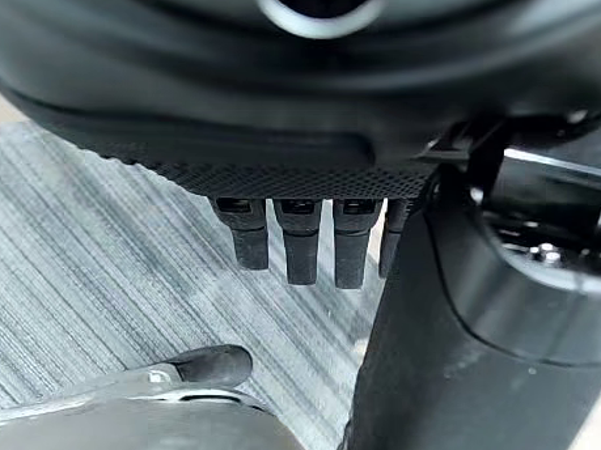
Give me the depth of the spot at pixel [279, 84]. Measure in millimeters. approximately 53 millimetres
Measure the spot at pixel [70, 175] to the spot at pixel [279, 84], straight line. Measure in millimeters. approximately 597 millimetres
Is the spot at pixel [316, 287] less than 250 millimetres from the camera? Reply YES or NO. NO
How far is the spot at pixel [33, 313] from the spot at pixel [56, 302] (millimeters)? approximately 28 millimetres
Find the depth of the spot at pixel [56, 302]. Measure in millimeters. approximately 525 millimetres
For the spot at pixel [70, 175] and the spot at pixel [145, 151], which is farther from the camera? the spot at pixel [70, 175]
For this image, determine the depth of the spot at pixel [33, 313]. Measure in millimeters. approximately 518 millimetres
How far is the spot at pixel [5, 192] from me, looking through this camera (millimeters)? approximately 548 millimetres
